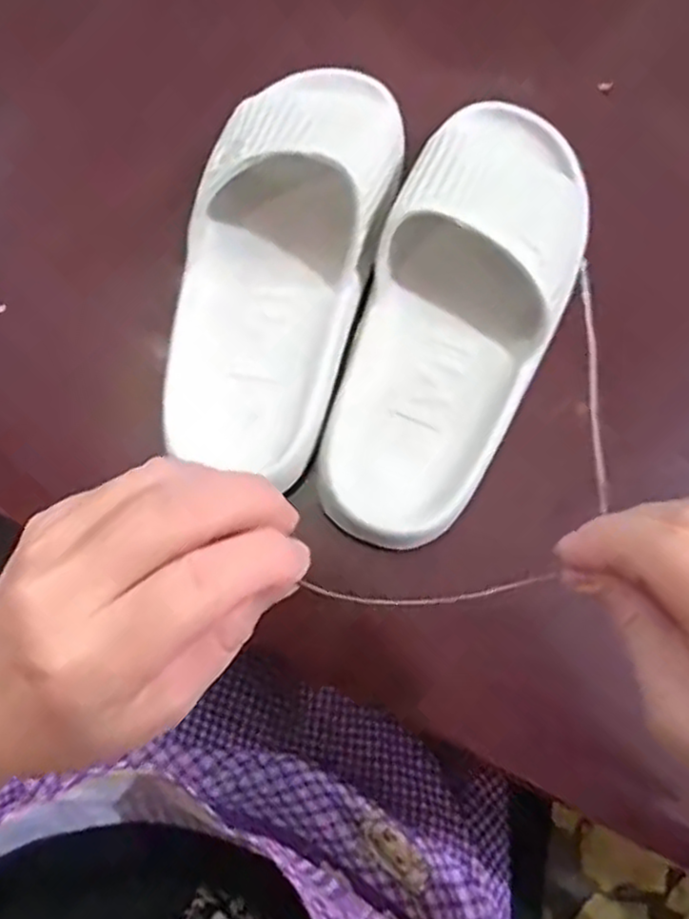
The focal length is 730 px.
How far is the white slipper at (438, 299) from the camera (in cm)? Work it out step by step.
Edges: (538, 115), (357, 537)
Real size parallel to the image plane ≈ 25.0 cm
Apparent size = √((538 - 357)² + (537 - 115)²) = 459 px
Depth = focal length × real size / apparent size = 730 × 25.0 / 459 = 39.8 cm
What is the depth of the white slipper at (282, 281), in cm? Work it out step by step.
Edges: (334, 70), (211, 467)
Real size parallel to the image plane ≈ 22.3 cm
Apparent size = √((334 - 211)² + (467 - 70)²) = 416 px
Depth = focal length × real size / apparent size = 730 × 22.3 / 416 = 39.1 cm
